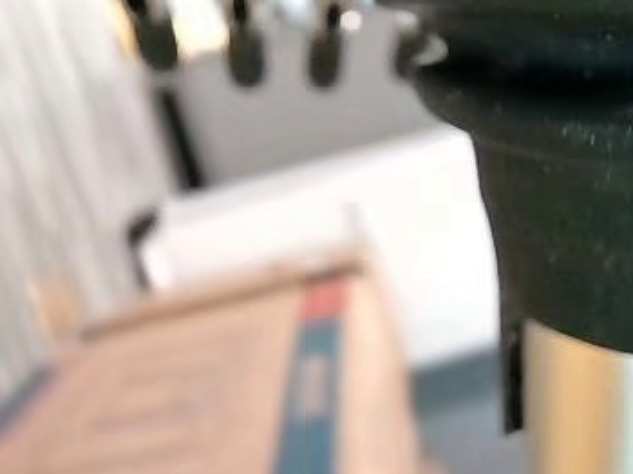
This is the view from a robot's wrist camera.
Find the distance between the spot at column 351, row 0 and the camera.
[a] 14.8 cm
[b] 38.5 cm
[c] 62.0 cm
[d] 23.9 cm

a

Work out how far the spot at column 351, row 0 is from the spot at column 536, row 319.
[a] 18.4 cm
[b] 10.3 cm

b

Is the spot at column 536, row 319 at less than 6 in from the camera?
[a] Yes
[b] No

a

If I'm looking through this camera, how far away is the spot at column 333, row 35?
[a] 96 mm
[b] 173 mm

b

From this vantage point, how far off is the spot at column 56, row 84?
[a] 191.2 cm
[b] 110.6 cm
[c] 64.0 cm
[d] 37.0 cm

b

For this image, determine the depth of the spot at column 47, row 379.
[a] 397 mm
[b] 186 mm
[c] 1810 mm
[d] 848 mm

d

